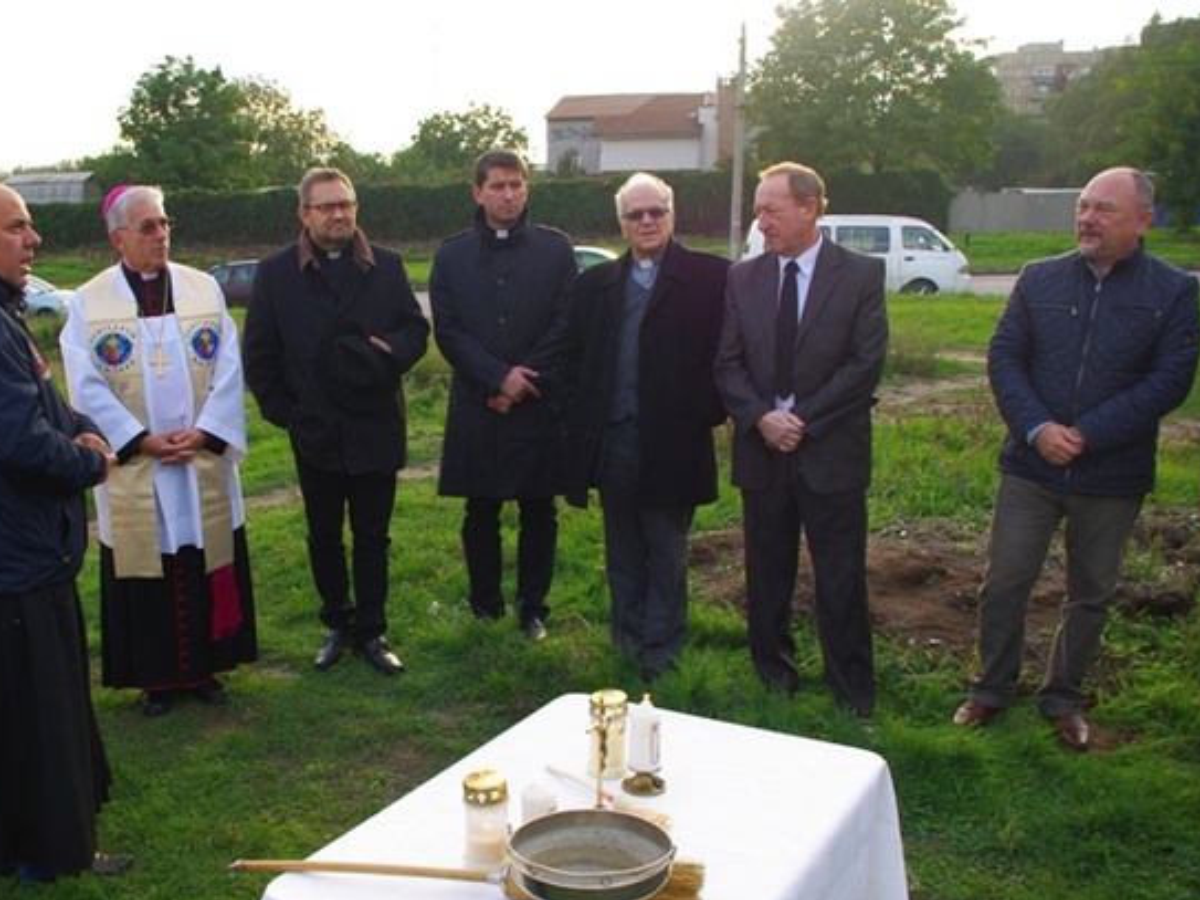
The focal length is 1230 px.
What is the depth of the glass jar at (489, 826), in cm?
234.6
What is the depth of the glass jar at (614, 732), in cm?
268.8
